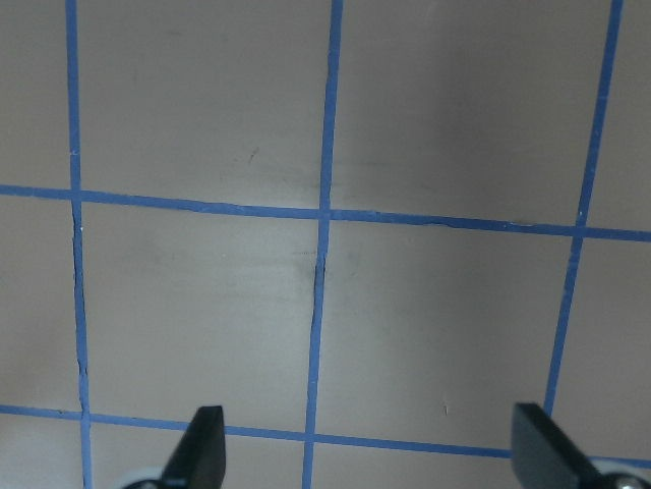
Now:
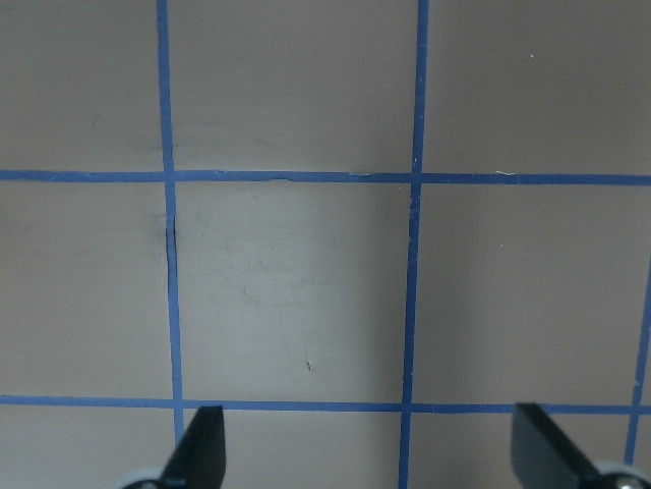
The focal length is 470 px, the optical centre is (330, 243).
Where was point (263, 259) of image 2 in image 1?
[412, 302]
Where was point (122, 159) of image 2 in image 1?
[278, 194]
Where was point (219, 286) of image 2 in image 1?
[363, 326]
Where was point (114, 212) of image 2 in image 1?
[264, 247]
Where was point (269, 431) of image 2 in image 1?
[397, 469]
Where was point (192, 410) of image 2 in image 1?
[323, 444]
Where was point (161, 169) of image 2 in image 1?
[316, 207]
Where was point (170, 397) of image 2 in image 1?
[302, 431]
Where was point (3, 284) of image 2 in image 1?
[145, 311]
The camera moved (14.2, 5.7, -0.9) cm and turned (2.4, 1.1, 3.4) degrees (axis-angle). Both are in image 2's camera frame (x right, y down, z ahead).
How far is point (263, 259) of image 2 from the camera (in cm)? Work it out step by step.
In image 1: (412, 302)
Lens distortion: small
Without the rotation = (412, 302) rotated by (-2.4, -1.1, -3.4) degrees = (407, 317)
Disparity in x = 407 - 263 = 144 px
Pixels from centre = 407 - 330 = 77 px
Depth = (focal length × move right - pixels from centre × move ahead) / disparity = (470 × 14.2 - 77 × (-0.9)) / 144 = (6674 - (-69.3)) / 144 = 6743.3 / 144 = 46.8 cm
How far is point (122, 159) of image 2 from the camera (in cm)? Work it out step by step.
In image 1: (278, 194)
Lens distortion: small
Without the rotation = (278, 194) rotated by (-2.4, -1.1, -3.4) degrees = (267, 217)
Disparity in x = 267 - 122 = 145 px
Pixels from centre = 267 - 330 = -63 px
Depth = (focal length × move right - pixels from centre × move ahead) / disparity = (470 × 14.2 - (-63) × (-0.9)) / 145 = (6674 - 56.7) / 145 = 6617.3 / 145 = 45.6 cm
